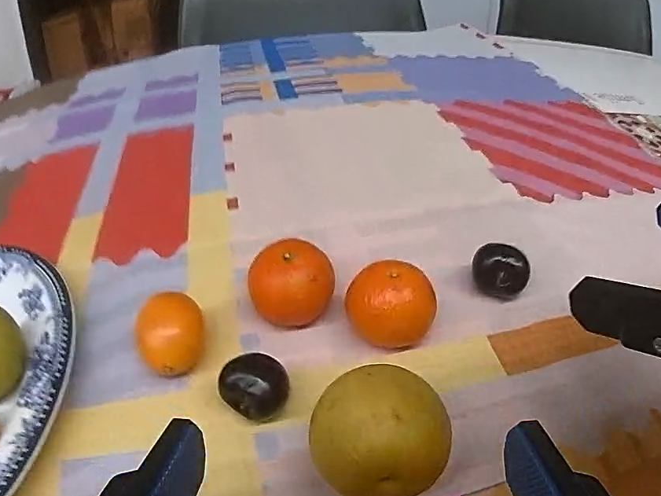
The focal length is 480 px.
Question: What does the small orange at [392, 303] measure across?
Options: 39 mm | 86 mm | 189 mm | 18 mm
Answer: 39 mm

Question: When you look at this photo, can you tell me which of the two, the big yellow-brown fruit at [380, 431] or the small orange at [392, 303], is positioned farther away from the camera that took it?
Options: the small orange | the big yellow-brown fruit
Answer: the small orange

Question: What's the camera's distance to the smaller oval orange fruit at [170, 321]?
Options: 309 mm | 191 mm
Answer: 191 mm

